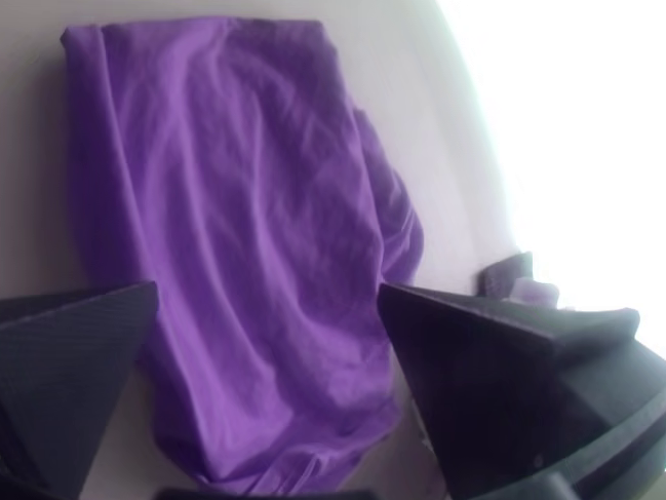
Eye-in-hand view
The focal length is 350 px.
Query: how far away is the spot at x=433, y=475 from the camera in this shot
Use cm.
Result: 36.1 cm
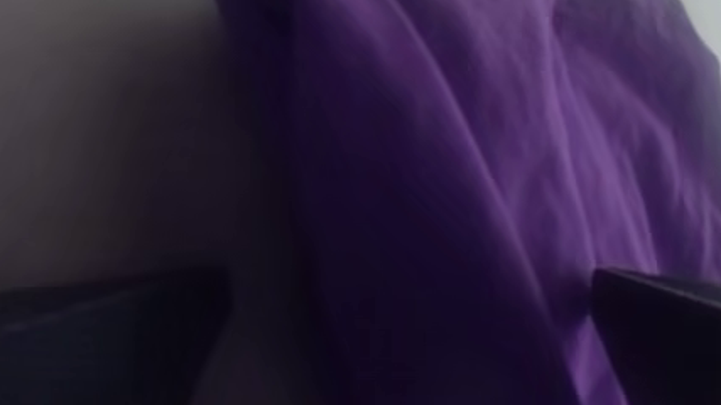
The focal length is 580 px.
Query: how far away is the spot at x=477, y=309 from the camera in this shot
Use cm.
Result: 8.9 cm
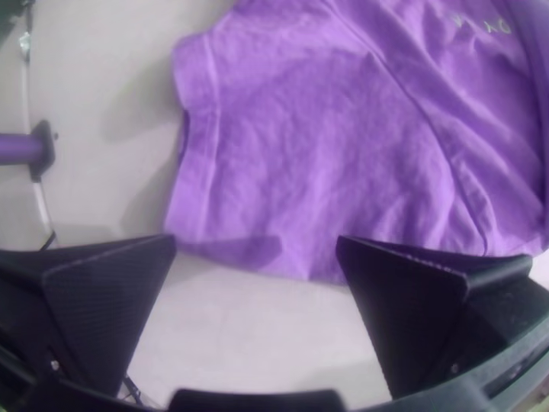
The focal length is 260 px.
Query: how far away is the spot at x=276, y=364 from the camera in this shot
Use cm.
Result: 16.3 cm
